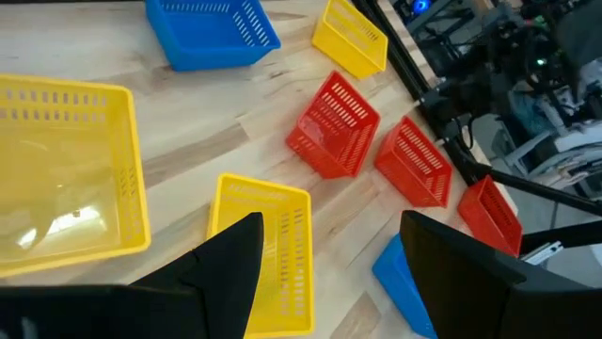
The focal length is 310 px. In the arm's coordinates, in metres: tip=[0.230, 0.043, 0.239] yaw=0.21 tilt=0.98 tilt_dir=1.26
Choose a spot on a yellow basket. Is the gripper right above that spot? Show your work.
Yellow basket: pixel (73, 220)
Spot straight below the gripper: (160, 285)
Gap right in the picture: about -0.084 m
Gap up in the picture: about 0.049 m
Picture right, in the arm's axes = (cos(yaw), sin(yaw)) = (cos(0.21), sin(0.21)) = (0.978, 0.208)
Picture up, in the arm's axes = (-sin(yaw), cos(yaw)) = (-0.208, 0.978)
Move = gap right * picture right + gap up * picture up = -0.084 * (0.978, 0.208) + 0.049 * (-0.208, 0.978) = (-0.092, 0.030) m
New position = tip + move = (0.230, 0.043) + (-0.092, 0.030) = (0.138, 0.073) m
Distance to move = sqrt((-0.092)^2 + 0.030^2) = 0.097 m
Lined up (within 0.02 m)? 0.097 >= 0.02, so no
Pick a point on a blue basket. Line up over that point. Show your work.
Blue basket: pixel (216, 34)
Spot straight below the gripper: (160, 285)
Gap right in the picture: about 0.008 m
Gap up in the picture: about 0.343 m
Picture right, in the arm's axes = (cos(yaw), sin(yaw)) = (cos(0.21), sin(0.21)) = (0.978, 0.208)
Picture up, in the arm's axes = (-sin(yaw), cos(yaw)) = (-0.208, 0.978)
Move = gap right * picture right + gap up * picture up = 0.008 * (0.978, 0.208) + 0.343 * (-0.208, 0.978) = (-0.064, 0.337) m
New position = tip + move = (0.230, 0.043) + (-0.064, 0.337) = (0.166, 0.380) m
Distance to move = sqrt((-0.064)^2 + 0.337^2) = 0.343 m
Lined up before the move (within 0.02 m)? 0.343 >= 0.02, so no
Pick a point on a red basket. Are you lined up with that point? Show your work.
Red basket: pixel (329, 139)
Spot straight below the gripper: (160, 285)
Gap right in the picture: about 0.215 m
Gap up in the picture: about 0.238 m
Picture right, in the arm's axes = (cos(yaw), sin(yaw)) = (cos(0.21), sin(0.21)) = (0.978, 0.208)
Picture up, in the arm's axes = (-sin(yaw), cos(yaw)) = (-0.208, 0.978)
Move = gap right * picture right + gap up * picture up = 0.215 * (0.978, 0.208) + 0.238 * (-0.208, 0.978) = (0.161, 0.277) m
New position = tip + move = (0.230, 0.043) + (0.161, 0.277) = (0.391, 0.320) m
Distance to move = sqrt(0.161^2 + 0.277^2) = 0.320 m
Lined up (within 0.02 m)? 0.320 >= 0.02, so no
